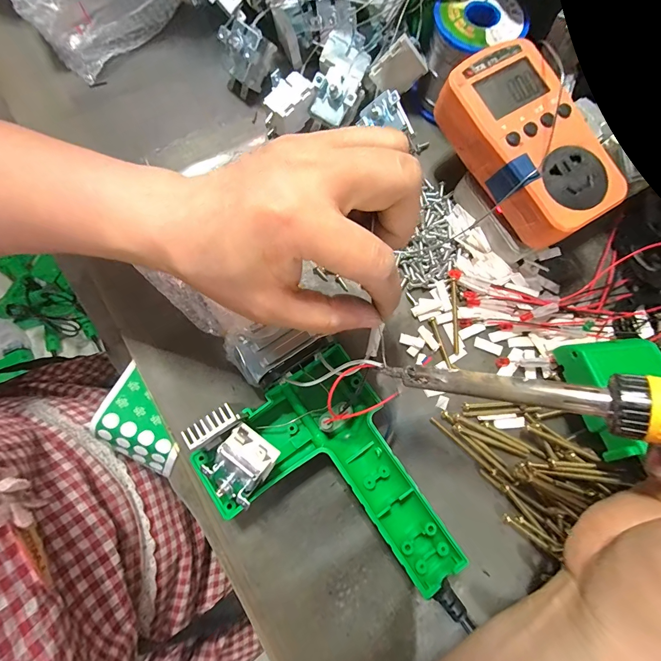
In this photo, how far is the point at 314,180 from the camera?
12.9 centimetres

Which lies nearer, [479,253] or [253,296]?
[253,296]

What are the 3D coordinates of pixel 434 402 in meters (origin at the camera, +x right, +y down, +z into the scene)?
(0.074, 0.051, 0.243)

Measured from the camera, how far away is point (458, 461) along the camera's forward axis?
240 millimetres

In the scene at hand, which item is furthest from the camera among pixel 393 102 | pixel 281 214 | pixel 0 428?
pixel 393 102

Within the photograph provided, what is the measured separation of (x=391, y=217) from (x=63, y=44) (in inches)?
12.74

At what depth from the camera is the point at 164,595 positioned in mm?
265

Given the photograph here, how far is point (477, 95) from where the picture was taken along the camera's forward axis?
0.214 metres

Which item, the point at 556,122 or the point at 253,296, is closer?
the point at 253,296

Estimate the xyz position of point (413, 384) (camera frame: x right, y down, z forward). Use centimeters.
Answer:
(4.3, 2.8, 17.6)

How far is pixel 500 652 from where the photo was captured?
149 millimetres

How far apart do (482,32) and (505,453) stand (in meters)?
0.292

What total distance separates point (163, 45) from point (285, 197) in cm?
29.8

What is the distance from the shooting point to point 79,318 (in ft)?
3.122

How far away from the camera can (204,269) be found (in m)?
0.142

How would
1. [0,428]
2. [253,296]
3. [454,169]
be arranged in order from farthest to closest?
[454,169], [0,428], [253,296]

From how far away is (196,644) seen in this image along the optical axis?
0.989 feet

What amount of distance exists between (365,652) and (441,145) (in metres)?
0.375

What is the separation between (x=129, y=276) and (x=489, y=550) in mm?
323

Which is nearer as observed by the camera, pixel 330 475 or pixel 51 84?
pixel 330 475

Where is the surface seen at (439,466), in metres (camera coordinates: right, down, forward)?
(0.077, 0.096, 0.240)

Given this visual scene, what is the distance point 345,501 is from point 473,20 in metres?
0.344

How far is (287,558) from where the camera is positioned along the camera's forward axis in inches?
8.83
